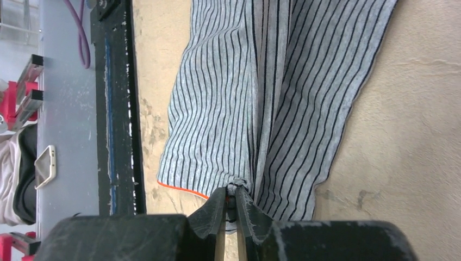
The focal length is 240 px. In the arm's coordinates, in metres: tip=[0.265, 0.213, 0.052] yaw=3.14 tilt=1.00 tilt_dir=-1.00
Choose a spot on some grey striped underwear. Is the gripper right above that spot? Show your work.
Grey striped underwear: at (279, 55)
Where the gripper would land: (230, 191)
Gap right in the image ≈ 0.020 m
Gap up in the image ≈ 0.089 m
Image right, in the arm's axes = (cos(yaw), sin(yaw)) = (cos(3.14), sin(3.14)) = (-1.000, 0.002)
Image up, in the arm's axes = (-sin(yaw), cos(yaw)) = (-0.002, -1.000)
Move = gap right × image right + gap up × image up = 0.020 × (-1.000, 0.002) + 0.089 × (-0.002, -1.000) = (-0.020, -0.089) m
New position = tip + move = (0.265, 0.213) + (-0.020, -0.089) = (0.245, 0.124) m
Length of the move = √((-0.020)² + (-0.089)²) = 0.091 m
Lined up (within 0.02 m)? 0.091 ≥ 0.02, so no
